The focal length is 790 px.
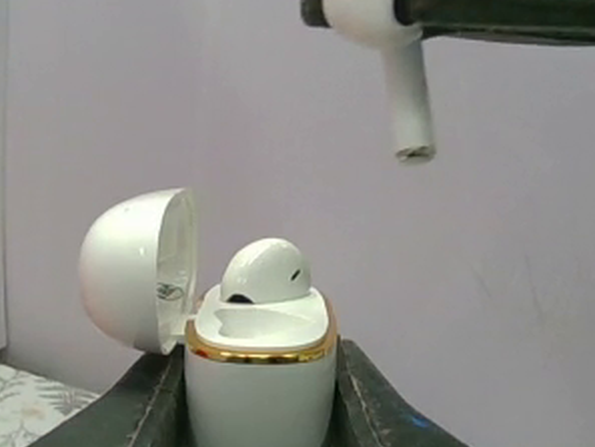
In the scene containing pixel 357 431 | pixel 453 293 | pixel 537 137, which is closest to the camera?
pixel 357 431

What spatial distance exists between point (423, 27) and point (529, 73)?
0.610 m

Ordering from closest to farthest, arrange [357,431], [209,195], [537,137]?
1. [357,431]
2. [537,137]
3. [209,195]

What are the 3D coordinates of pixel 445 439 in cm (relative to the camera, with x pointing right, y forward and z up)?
(1.8, 9.4, -2.6)

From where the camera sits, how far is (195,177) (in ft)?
2.636

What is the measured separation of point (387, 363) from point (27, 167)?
453 millimetres

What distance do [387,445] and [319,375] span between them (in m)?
0.029

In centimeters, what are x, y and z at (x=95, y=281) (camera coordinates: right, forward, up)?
(-2.9, 11.2, -0.8)

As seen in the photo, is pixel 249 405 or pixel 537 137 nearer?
pixel 249 405

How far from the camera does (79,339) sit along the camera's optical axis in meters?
0.897

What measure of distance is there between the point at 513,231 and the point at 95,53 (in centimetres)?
45.5

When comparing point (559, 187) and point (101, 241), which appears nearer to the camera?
point (101, 241)

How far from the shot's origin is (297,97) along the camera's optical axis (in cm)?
74.9

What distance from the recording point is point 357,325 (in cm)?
77.2

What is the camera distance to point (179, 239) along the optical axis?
0.132 m

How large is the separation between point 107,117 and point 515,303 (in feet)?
1.483

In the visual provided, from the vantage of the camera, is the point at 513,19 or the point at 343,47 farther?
the point at 343,47

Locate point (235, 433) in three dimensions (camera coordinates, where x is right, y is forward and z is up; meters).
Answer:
(-0.009, 0.114, -0.031)

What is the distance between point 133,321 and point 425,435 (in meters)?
0.045

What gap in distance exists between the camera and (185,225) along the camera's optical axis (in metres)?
0.137

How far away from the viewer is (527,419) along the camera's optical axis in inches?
28.79

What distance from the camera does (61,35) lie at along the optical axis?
82.4 centimetres

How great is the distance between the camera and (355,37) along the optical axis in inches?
4.35
